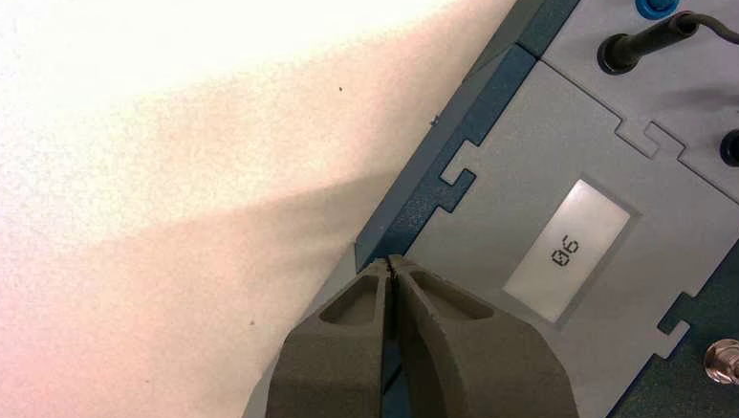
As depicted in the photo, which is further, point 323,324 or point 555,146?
point 555,146

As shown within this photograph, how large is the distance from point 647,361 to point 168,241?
185mm

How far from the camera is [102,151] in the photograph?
153mm

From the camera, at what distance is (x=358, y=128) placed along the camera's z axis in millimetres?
158

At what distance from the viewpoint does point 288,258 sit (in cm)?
16.1

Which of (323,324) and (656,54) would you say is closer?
(323,324)

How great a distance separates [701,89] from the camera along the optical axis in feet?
0.47

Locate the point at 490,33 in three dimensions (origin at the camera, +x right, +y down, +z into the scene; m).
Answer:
(0.046, -0.067, 0.157)

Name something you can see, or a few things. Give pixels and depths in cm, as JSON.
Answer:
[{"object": "light-grey display panel", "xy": [492, 221], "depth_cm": 14.5}]

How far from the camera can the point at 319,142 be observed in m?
0.16

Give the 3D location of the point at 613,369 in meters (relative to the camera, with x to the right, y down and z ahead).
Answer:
(0.090, 0.059, 0.154)

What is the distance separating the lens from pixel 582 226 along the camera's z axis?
0.15 metres

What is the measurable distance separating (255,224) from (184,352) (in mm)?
59

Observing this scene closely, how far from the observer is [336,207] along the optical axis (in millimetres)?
160

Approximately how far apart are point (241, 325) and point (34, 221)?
0.09m

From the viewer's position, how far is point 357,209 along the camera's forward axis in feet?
0.53

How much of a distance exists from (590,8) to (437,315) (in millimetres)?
118
